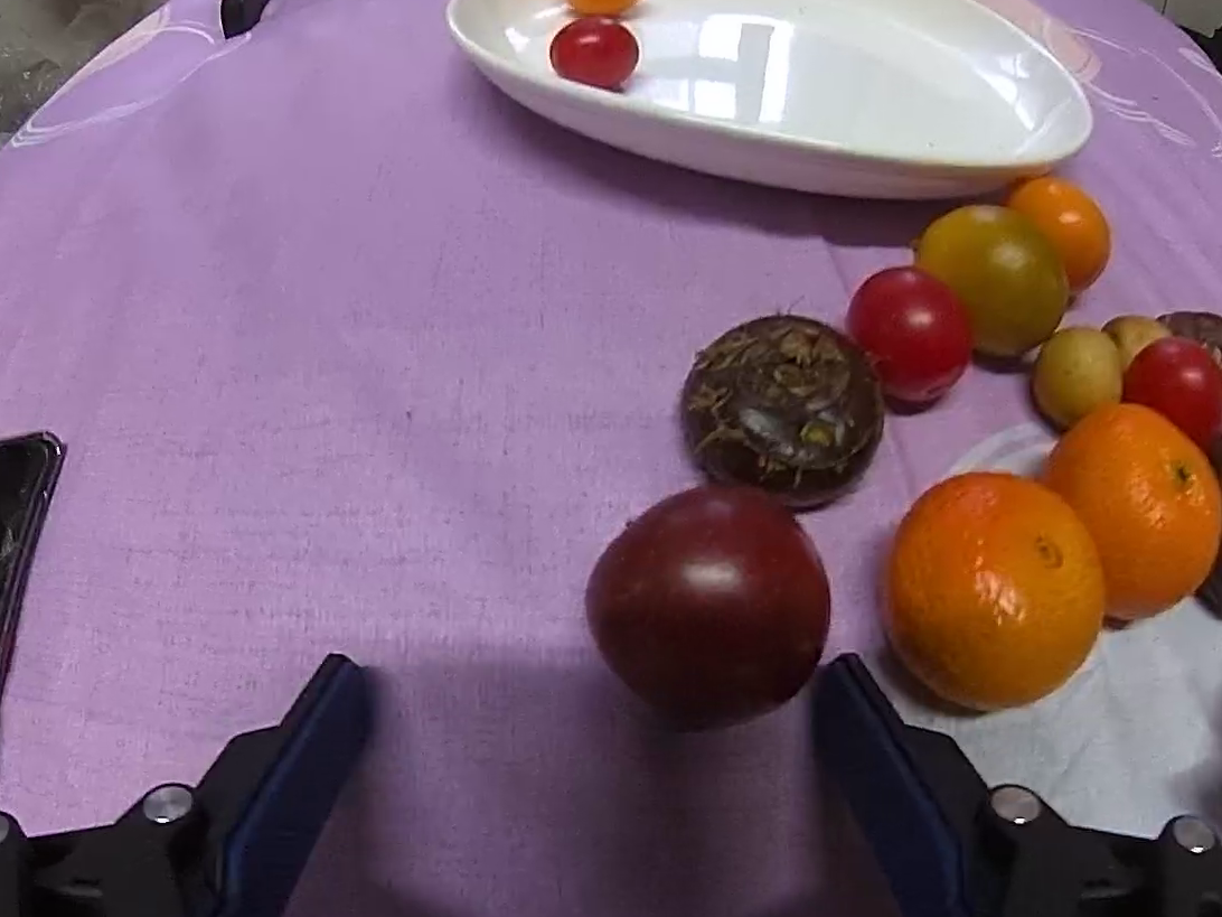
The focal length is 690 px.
For the dark red tomato at (710,602), is its width over 8 centimetres? Yes or no? -> No
What distance separates the dark red tomato at (710,602) from the camera? -> About 9.2 centimetres
